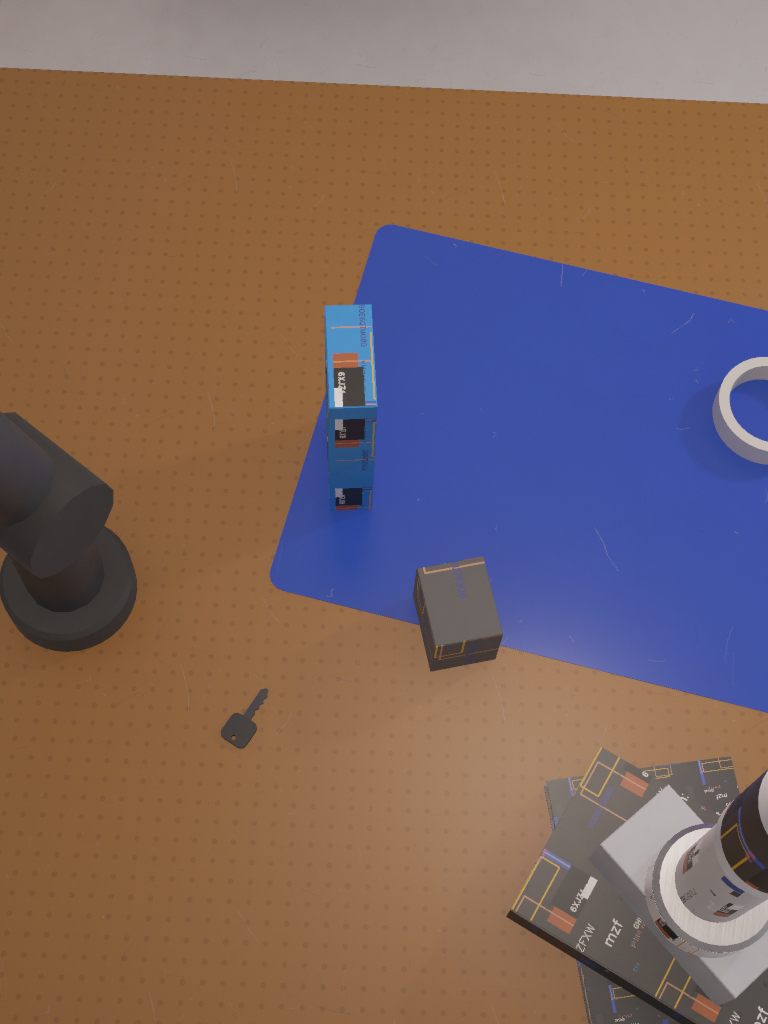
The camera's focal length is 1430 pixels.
> How far into the scene is the box at (350, 405), counting from the camera, in cm? Just the number.
104.5
> what depth is the key at (243, 723) at
[cm] Just the number.
112.9
> Which lies at a shorter distance from the camera: the surface at (660, 214) or the surface at (474, 642)?
surface at (474, 642)
> Taking 200cm as the threshold, is the surface at (52, 466) beyond it from the camera? Answer yes or no.
no
